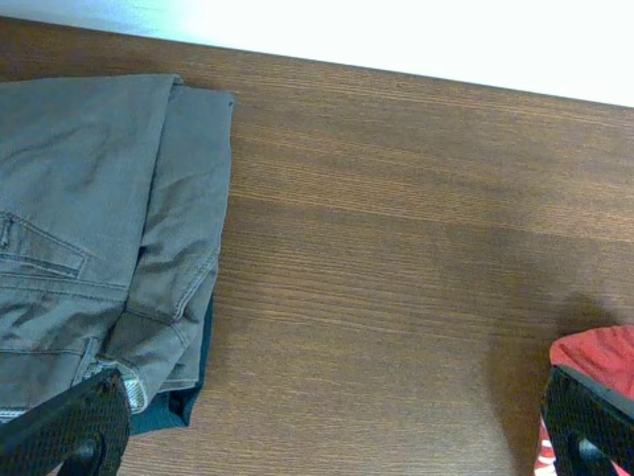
depth of the grey trousers near <36, 266>
[A] 58.3 cm [B] 29.6 cm
B
distance from camera to pixel <507, 126>?
[A] 41.8 cm [B] 178.4 cm [C] 20.2 cm [D] 86.3 cm
A
Camera distance of pixel <267, 429>?
[A] 34.8 cm [B] 70.6 cm [C] 143.4 cm
A
From where this photo was taken, how far away is pixel <569, 66>?
[A] 73.3 cm [B] 38.4 cm [C] 20.1 cm [D] 10.5 cm
B
Can you tell me which is farther away, pixel <396, 316> or pixel <12, 323>?
[A] pixel <12, 323> [B] pixel <396, 316>
B
What depth would a depth sensor at the camera report for pixel <482, 87>?
[A] 22.1 cm [B] 82.0 cm [C] 42.5 cm
C
Pixel <482, 87> and the grey trousers near <36, 266>: distance?
[A] 22.3 cm [B] 41.6 cm [C] 12.0 cm
B
Guess how far pixel <440, 275> is from the lens.
[A] 38.2 cm [B] 21.4 cm
A
